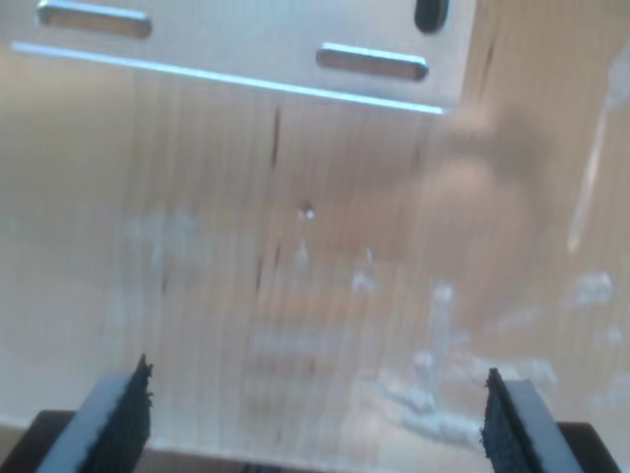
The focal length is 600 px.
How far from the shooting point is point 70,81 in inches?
6.62

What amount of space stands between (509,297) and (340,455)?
71 millimetres

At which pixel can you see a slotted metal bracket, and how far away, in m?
(246, 50), 0.166 m

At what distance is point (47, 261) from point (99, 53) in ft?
0.20

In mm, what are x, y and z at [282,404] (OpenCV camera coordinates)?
(-12, 52, 184)

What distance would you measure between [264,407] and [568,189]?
112mm

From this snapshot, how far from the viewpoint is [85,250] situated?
0.18 metres

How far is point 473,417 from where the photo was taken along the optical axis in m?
0.19

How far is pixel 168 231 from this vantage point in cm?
17.6

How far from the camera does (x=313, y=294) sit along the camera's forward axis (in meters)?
0.18

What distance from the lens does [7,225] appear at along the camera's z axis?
0.18 m

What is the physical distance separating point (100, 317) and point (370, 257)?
0.270 feet

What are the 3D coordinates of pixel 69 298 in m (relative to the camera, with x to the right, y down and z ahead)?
(-0.075, 0.019, 0.179)

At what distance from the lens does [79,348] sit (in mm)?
182

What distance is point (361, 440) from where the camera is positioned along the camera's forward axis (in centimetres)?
18.6
